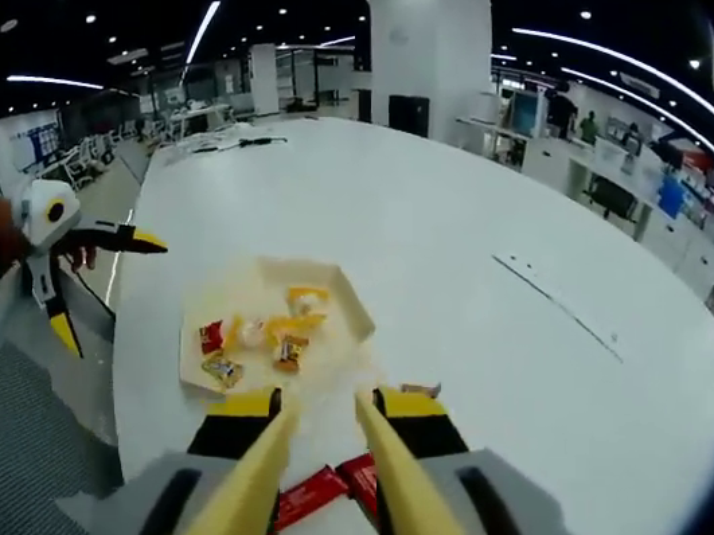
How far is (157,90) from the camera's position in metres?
4.153

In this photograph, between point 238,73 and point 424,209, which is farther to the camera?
point 238,73

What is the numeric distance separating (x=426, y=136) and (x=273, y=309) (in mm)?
2847

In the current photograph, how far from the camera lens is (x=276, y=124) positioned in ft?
4.976

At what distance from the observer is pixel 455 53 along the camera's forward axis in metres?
2.182

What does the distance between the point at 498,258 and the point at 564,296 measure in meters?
0.135

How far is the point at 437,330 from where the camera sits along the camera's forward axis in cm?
31.8

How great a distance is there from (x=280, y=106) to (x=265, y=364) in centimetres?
674.6

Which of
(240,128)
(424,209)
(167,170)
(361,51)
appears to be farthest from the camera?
(361,51)

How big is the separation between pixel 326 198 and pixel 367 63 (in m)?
3.432

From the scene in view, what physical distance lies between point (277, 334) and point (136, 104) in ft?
22.572

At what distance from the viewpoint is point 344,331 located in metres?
0.303

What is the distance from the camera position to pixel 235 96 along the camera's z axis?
16.157 ft

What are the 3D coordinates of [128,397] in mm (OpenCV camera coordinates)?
(-240, 142, 205)

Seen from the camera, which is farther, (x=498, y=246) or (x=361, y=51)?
(x=361, y=51)

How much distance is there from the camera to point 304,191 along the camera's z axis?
628 millimetres

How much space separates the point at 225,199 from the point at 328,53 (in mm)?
6620

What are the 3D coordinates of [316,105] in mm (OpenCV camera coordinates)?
(-842, -3684, 5629)

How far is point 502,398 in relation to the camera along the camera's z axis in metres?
0.243

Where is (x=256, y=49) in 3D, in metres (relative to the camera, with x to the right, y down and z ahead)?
(-2.080, -4.842, 4.560)

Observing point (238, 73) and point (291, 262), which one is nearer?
point (291, 262)

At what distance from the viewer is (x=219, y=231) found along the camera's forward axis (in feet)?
1.559

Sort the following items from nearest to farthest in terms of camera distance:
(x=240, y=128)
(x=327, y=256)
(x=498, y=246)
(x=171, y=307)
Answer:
(x=171, y=307), (x=327, y=256), (x=498, y=246), (x=240, y=128)
